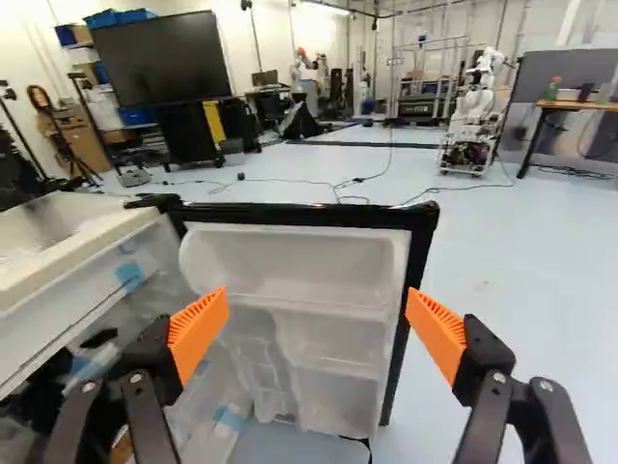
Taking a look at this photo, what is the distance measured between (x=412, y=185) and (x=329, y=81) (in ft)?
21.436

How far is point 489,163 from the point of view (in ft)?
8.078

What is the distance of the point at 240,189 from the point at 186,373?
2.889 metres

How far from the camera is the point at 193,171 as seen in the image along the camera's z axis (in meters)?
3.640

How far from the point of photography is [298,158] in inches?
150.97

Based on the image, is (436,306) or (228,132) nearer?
(436,306)

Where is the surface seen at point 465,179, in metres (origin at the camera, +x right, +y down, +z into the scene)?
(1.629, -0.700, 2.537)

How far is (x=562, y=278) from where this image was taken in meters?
1.263

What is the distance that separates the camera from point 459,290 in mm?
1247

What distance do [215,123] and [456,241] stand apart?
4282 mm

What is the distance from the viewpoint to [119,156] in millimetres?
3703

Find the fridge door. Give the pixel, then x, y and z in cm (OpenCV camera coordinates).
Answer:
(309, 330), at (-1.9, 17.7, 46.7)

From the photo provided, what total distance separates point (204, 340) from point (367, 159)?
12.054 ft

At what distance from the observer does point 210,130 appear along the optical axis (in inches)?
144.94

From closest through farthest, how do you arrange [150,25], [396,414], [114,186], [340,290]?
1. [340,290]
2. [396,414]
3. [150,25]
4. [114,186]

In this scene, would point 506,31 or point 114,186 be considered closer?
point 114,186

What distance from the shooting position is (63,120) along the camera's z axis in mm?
3372

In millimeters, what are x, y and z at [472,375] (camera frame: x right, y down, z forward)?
(74, 64, 109)
